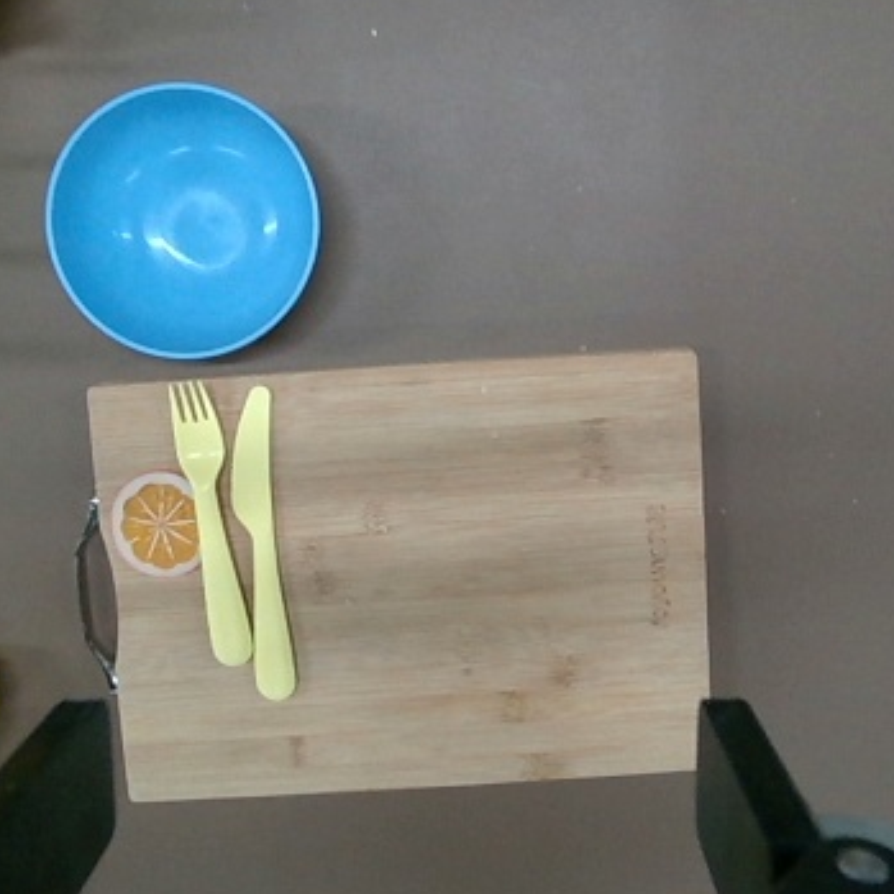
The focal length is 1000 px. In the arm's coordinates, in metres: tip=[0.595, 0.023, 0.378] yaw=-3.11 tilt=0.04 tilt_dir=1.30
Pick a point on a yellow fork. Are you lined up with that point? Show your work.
Yellow fork: pixel (208, 526)
Spot straight below the gripper: (458, 378)
Error right in the image ~ -0.136 m
Error up in the image ~ -0.076 m
Image right, in the arm's axes = (cos(yaw), sin(yaw)) = (cos(-3.11), sin(-3.11)) = (-1.000, -0.032)
Image up, in the arm's axes = (-sin(yaw), cos(yaw)) = (0.032, -1.000)
Move = error right * image right + error up * image up = -0.136 * (-1.000, -0.032) + (-0.076) * (0.032, -1.000) = (0.134, 0.080) m
New position = tip + move = (0.595, 0.023) + (0.134, 0.080) = (0.729, 0.103) m
Length of the move = sqrt(0.134**2 + 0.080**2) = 0.156 m
Lined up (within 0.02 m)? 0.156 >= 0.02, so no
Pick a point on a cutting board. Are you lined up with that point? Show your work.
Cutting board: pixel (395, 569)
Spot straight below the gripper: (458, 378)
Error right in the image ~ -0.036 m
Error up in the image ~ -0.104 m
Image right, in the arm's axes = (cos(yaw), sin(yaw)) = (cos(-3.11), sin(-3.11)) = (-1.000, -0.032)
Image up, in the arm's axes = (-sin(yaw), cos(yaw)) = (0.032, -1.000)
Move = error right * image right + error up * image up = -0.036 * (-1.000, -0.032) + (-0.104) * (0.032, -1.000) = (0.033, 0.105) m
New position = tip + move = (0.595, 0.023) + (0.033, 0.105) = (0.628, 0.128) m
Length of the move = sqrt(0.033**2 + 0.105**2) = 0.110 m
Lined up (within 0.02 m)? 0.110 >= 0.02, so no
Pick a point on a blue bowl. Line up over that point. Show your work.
Blue bowl: pixel (183, 221)
Spot straight below the gripper: (458, 378)
Error right in the image ~ -0.144 m
Error up in the image ~ 0.087 m
Image right, in the arm's axes = (cos(yaw), sin(yaw)) = (cos(-3.11), sin(-3.11)) = (-1.000, -0.032)
Image up, in the arm's axes = (-sin(yaw), cos(yaw)) = (0.032, -1.000)
Move = error right * image right + error up * image up = -0.144 * (-1.000, -0.032) + 0.087 * (0.032, -1.000) = (0.147, -0.082) m
New position = tip + move = (0.595, 0.023) + (0.147, -0.082) = (0.742, -0.059) m
Length of the move = sqrt(0.147**2 + (-0.082)**2) = 0.168 m
Already lined up (within 0.02 m)? 0.168 >= 0.02, so no
